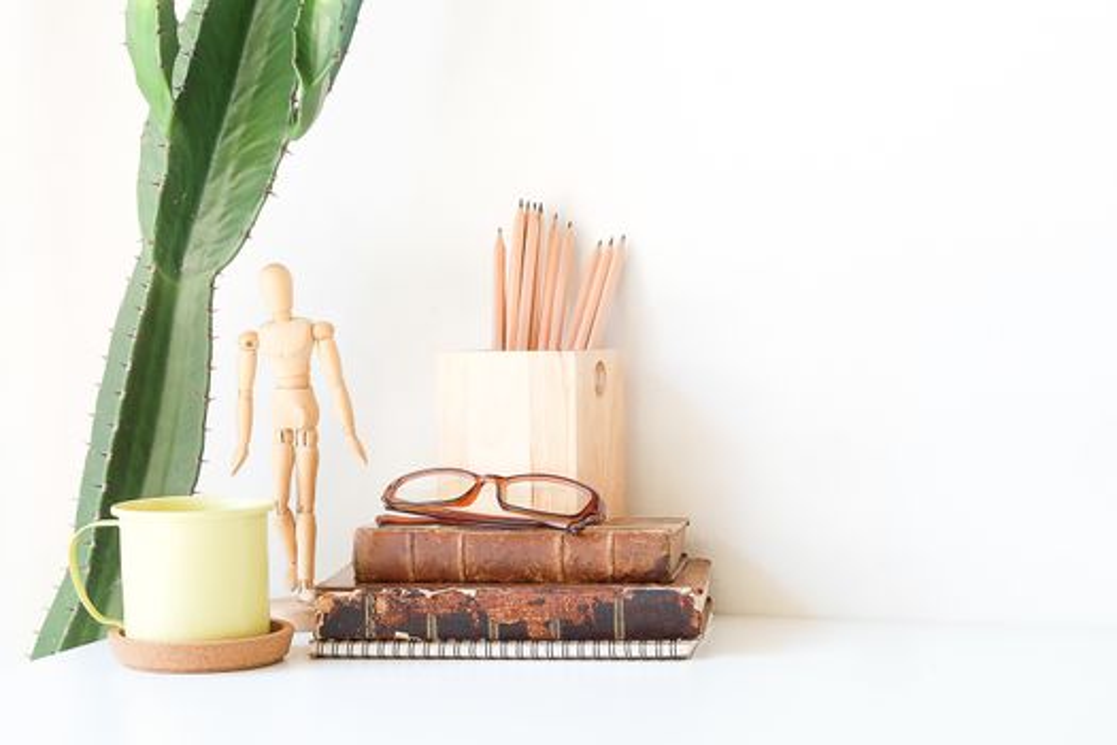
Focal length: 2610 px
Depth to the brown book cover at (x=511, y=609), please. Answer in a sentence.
The camera is 5.1 ft from the brown book cover at (x=511, y=609).
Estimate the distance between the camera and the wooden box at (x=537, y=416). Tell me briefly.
Estimated at 5.4 ft.
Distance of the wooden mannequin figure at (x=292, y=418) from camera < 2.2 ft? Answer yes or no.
no
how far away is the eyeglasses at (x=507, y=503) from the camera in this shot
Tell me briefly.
5.3 ft, roughly.
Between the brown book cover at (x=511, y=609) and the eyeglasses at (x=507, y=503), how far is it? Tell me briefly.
Close to 0.3 ft.
